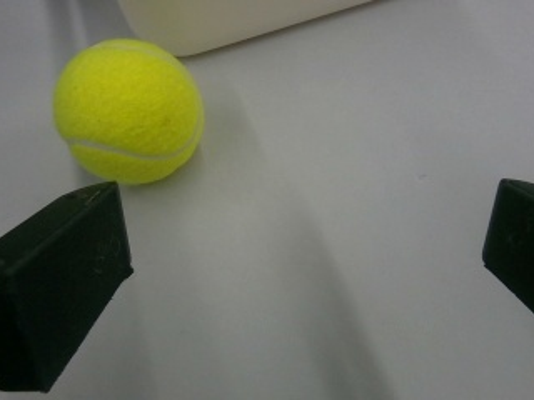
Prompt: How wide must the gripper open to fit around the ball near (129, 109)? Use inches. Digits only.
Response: 2.5

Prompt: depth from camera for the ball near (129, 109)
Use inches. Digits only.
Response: 5.8

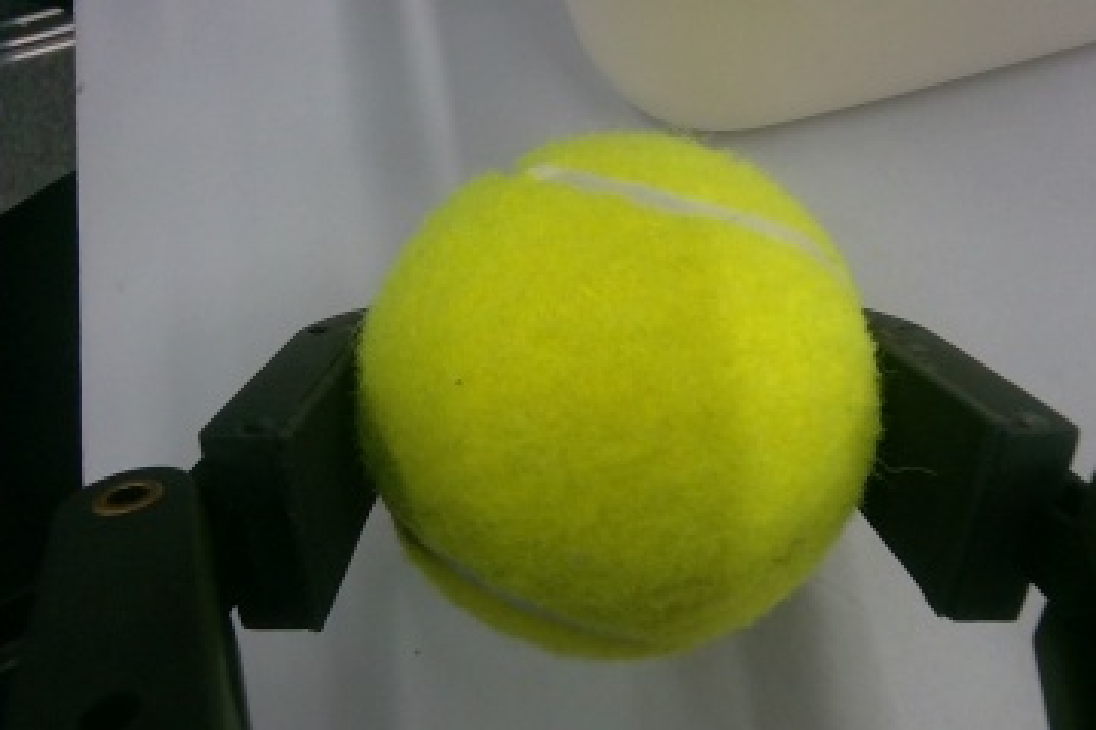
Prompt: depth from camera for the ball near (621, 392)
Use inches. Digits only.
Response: 2.6

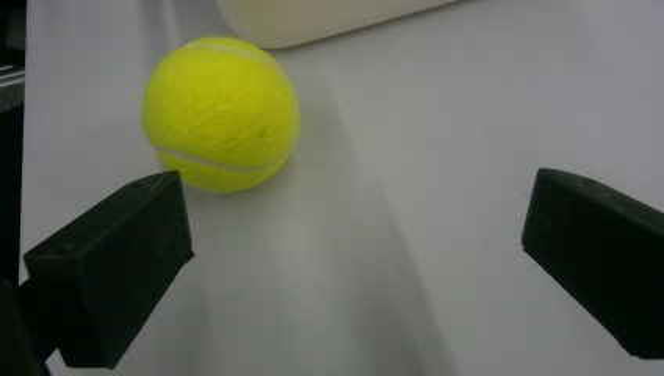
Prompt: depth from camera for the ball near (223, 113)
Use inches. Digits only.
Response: 5.0

